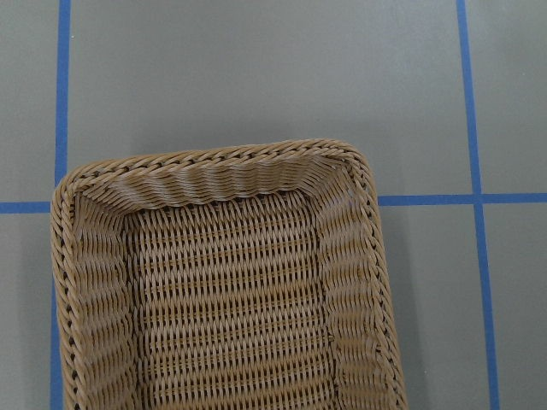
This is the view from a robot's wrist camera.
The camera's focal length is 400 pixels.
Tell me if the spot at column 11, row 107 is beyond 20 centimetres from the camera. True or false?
true
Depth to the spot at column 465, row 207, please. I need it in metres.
The camera is 0.404 metres from the spot at column 465, row 207.
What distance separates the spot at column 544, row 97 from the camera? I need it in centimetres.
About 43.0 centimetres.
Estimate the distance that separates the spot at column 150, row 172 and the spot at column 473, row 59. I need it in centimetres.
35.6 centimetres
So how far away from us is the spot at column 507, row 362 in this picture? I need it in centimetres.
Approximately 39.1 centimetres.
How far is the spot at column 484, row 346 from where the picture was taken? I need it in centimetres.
About 39.0 centimetres.
